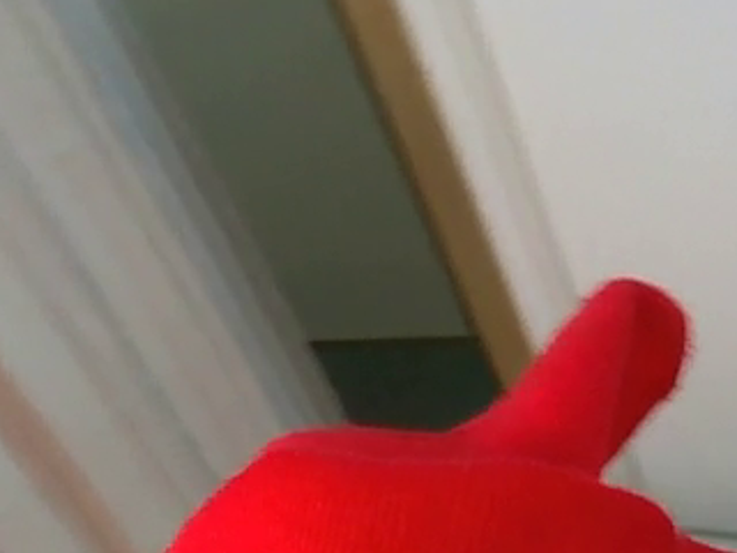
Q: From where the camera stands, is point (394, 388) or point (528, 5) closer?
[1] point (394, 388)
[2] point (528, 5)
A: 2
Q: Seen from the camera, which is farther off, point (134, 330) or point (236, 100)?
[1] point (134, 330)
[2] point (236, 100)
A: 2
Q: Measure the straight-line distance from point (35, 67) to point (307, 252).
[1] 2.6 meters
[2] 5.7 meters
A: 1
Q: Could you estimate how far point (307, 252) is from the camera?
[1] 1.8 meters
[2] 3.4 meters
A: 2
